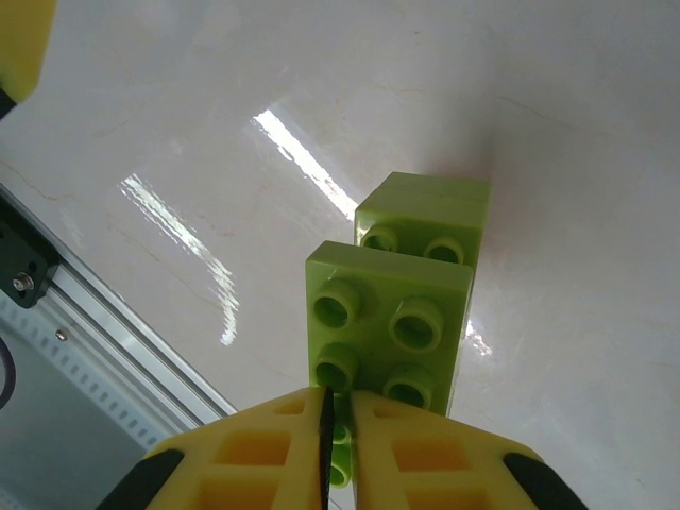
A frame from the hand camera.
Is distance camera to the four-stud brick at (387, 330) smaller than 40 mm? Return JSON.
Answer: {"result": false}
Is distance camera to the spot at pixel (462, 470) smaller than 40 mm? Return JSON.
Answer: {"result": false}
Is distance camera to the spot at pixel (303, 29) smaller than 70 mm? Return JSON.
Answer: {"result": false}
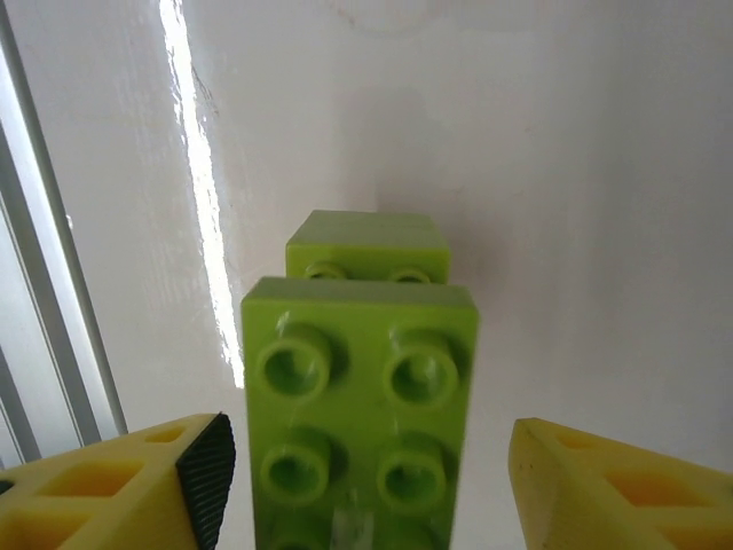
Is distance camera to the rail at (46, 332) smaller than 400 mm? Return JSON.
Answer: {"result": true}
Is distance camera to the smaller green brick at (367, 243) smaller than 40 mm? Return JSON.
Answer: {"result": false}
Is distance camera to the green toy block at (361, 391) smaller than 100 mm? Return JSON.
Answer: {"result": true}
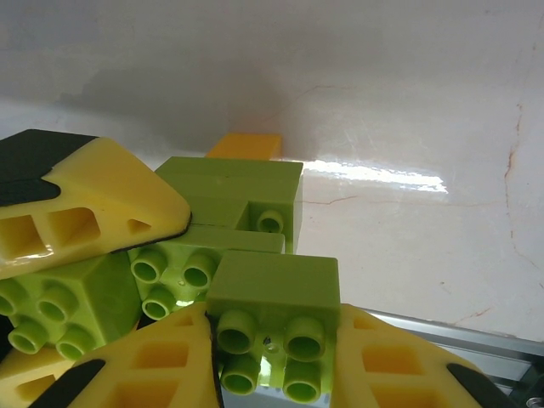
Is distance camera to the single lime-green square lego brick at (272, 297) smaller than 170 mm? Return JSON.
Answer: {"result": true}
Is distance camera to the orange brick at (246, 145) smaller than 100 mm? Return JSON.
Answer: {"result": false}
